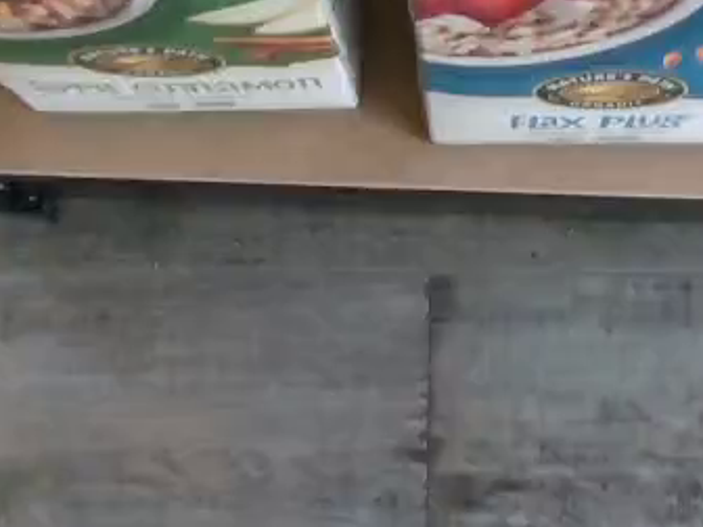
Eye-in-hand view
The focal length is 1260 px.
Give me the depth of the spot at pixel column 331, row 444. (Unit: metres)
~0.566 m

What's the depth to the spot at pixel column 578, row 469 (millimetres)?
~553 mm

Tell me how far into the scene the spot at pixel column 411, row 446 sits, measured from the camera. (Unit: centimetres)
~56.2 cm

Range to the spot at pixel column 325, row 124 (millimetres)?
~497 mm

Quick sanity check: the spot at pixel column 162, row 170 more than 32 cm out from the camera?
Yes

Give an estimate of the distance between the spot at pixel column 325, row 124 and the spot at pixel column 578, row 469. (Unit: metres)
~0.191 m

